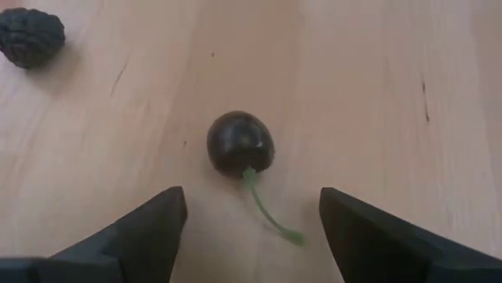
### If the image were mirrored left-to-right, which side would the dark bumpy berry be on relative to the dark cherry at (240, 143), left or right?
Right.

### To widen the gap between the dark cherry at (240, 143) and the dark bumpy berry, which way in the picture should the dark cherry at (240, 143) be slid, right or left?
Right.

